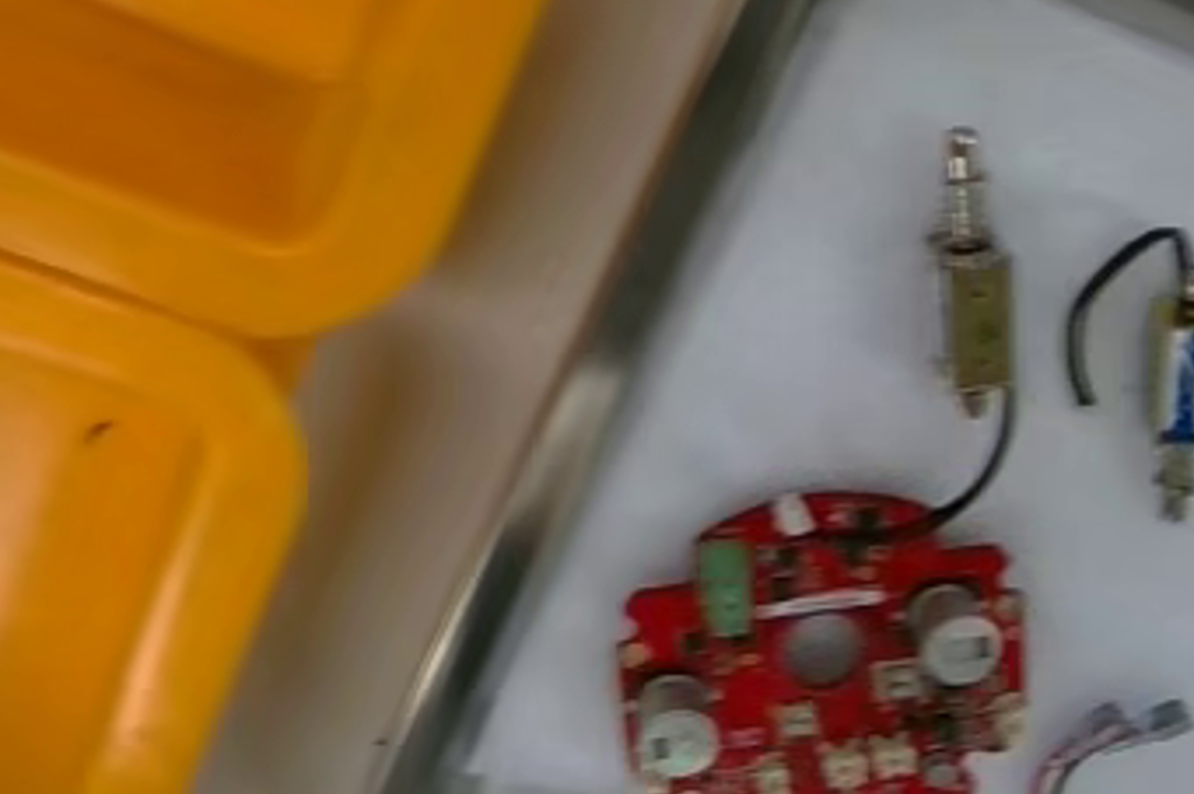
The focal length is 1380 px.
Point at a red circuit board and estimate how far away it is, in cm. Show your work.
Location: (796, 680)
Edge pixels: (621, 676), (1024, 676)
Span in pixels = 1024 − 621 = 403 px
Real span ≈ 9.1 cm
Distance from the camera = focal length × real span ÷ span in pixels = 1380 × 9.1 ÷ 403 = 31.2 cm
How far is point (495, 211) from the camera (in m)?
0.271
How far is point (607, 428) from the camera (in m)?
0.270
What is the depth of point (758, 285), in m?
0.278
